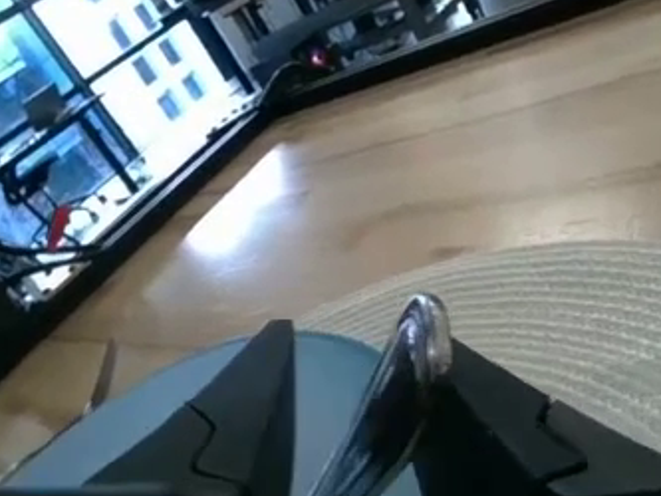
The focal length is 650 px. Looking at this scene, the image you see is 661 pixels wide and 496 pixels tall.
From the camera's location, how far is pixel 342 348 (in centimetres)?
16.9

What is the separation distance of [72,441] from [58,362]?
0.284 m

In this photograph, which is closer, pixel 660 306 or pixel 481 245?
pixel 660 306

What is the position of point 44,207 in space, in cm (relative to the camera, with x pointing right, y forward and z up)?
(-179.6, 396.5, 25.5)

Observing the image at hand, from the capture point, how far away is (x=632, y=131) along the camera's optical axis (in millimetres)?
317

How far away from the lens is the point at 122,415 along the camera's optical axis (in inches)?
8.22

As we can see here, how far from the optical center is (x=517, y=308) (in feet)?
0.826

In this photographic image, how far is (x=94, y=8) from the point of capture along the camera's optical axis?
13.951 feet

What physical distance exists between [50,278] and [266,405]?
532 millimetres

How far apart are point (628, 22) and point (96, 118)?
13.850 ft

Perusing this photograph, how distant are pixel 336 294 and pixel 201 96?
4446mm

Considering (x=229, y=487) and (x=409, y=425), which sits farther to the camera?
(x=409, y=425)

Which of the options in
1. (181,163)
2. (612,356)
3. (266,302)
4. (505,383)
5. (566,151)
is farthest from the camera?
(181,163)

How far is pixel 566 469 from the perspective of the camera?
2.46 inches

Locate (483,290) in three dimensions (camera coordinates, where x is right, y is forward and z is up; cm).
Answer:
(6.2, 26.9, -1.7)

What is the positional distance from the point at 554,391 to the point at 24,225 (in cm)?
417.5

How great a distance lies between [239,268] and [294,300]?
3.52 inches

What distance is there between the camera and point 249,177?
0.598 meters

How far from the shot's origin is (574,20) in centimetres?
48.4

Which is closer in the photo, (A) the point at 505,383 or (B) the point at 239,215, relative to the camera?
(A) the point at 505,383

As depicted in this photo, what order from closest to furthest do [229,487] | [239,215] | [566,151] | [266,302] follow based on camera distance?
1. [229,487]
2. [566,151]
3. [266,302]
4. [239,215]

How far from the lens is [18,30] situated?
13.176ft

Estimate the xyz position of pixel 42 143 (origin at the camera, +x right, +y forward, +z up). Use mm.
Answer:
(-1816, 3977, 657)
